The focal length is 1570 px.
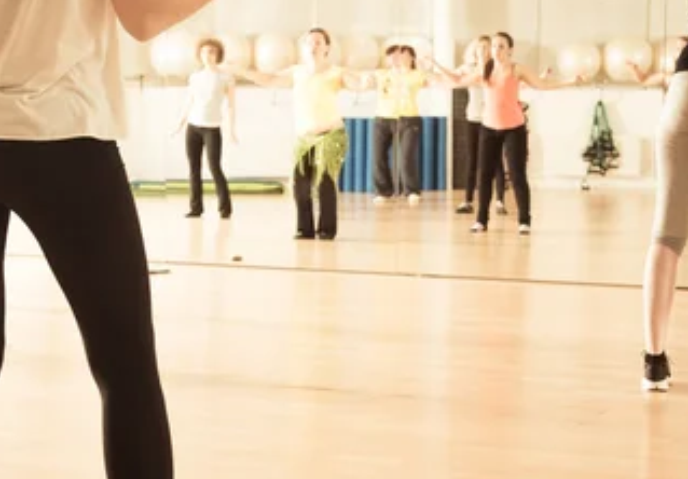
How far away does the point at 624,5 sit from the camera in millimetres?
8568

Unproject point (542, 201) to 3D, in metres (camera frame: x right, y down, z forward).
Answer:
(1.18, -0.22, 9.26)

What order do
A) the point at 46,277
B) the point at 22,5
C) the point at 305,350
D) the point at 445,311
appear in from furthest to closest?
the point at 46,277
the point at 445,311
the point at 305,350
the point at 22,5

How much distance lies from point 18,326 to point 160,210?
10.0ft

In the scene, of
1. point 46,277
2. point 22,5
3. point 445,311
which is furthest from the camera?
point 46,277

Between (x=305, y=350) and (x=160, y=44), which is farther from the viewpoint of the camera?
(x=160, y=44)

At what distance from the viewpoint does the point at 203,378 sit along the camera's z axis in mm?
4955

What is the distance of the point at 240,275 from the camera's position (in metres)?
8.23

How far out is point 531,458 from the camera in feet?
12.5

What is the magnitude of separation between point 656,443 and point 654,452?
0.11 m

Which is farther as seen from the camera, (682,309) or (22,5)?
(682,309)

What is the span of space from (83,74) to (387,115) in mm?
6703

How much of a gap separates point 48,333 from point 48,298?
1154mm

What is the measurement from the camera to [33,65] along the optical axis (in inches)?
89.8

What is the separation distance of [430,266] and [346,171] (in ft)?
3.28

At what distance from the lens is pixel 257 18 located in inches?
360

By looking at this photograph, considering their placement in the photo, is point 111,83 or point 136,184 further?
point 136,184

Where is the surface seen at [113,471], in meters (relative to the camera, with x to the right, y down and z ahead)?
(-0.34, 0.34, 2.35)

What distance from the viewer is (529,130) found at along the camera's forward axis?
9300 millimetres

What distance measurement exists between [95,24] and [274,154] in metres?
6.96

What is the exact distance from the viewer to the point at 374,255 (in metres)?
8.63

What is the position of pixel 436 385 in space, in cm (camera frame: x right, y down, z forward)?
(29, 45, 483)

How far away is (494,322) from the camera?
20.7ft
